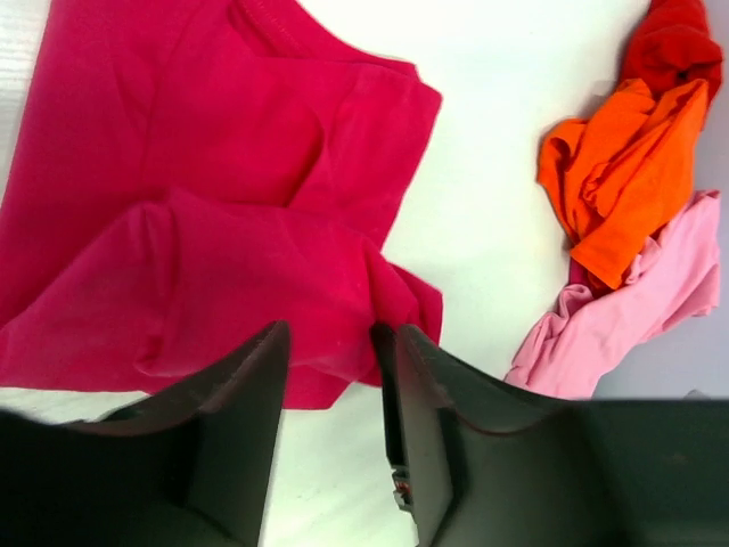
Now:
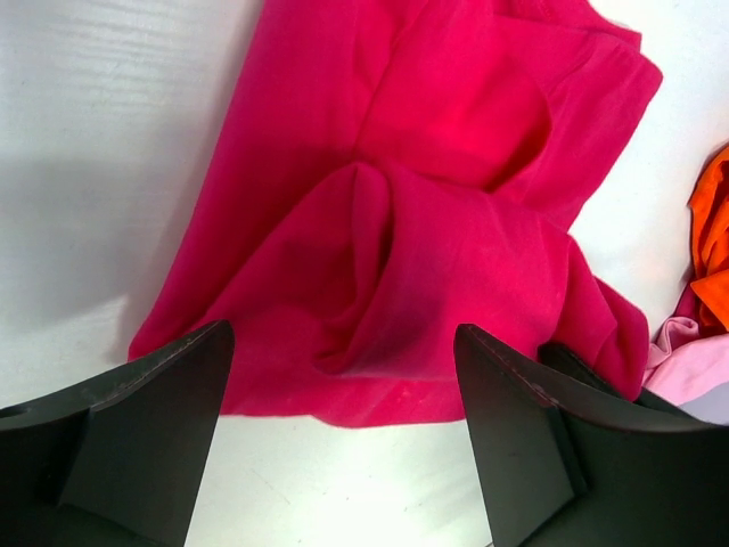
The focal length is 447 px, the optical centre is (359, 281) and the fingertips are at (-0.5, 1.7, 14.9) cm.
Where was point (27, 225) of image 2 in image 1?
out of view
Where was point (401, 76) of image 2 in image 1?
[171, 110]
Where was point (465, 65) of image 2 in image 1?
[235, 97]
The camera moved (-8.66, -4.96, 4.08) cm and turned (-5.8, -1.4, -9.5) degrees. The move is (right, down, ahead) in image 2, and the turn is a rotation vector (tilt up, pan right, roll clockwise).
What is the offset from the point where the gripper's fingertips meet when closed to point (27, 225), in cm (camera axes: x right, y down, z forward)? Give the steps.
Match in image 1: out of view, so can't triangulate
Estimated depth ≈ 13.2 cm
Right of the camera = (x − centre x) × depth ÷ focal length = (27 − 359) × 13.2 ÷ 447 = -9.8 cm
Down from the camera = (y − centre y) × depth ÷ focal length = (225 − 281) × 13.2 ÷ 447 = -1.7 cm
From the fingertips = (right, down, depth) − fingertips = (-9.8, -1.7, 13.2) − (-0.5, 1.7, 14.9) = (-9.3, -3.4, -1.7) cm
If I closed now, would that point be between the fingertips? no
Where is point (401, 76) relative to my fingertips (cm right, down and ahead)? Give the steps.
Match in image 1: (171, 110)
Lens distortion: small
With the camera's turn undone = (171, 110) rotated by (5.8, 1.4, 9.5) degrees = (211, 28)
Shift in x = 211 − 401 = -190 px
Pixels from centre = 211 − 359 = -148 px
Depth = (focal length × move right − pixels from centre × move ahead) ÷ shift = (447 × (-8.66) − (-148) × 4.08) ÷ (-190) = (-3871.02 − (-603.84)) ÷ (-190) = -3267.18 ÷ (-190) = 17.2 cm
Right of the camera = (x − centre x) × depth ÷ focal length = (401 − 359) × 17.2 ÷ 447 = 1.6 cm
Down from the camera = (y − centre y) × depth ÷ focal length = (76 − 281) × 17.2 ÷ 447 = -7.9 cm
From the fingertips = (right, down, depth) − fingertips = (1.6, -7.9, 17.2) − (-0.5, 1.7, 14.9) = (2.1, -9.6, 2.3) cm
If I closed now, would that point be between the fingertips? no
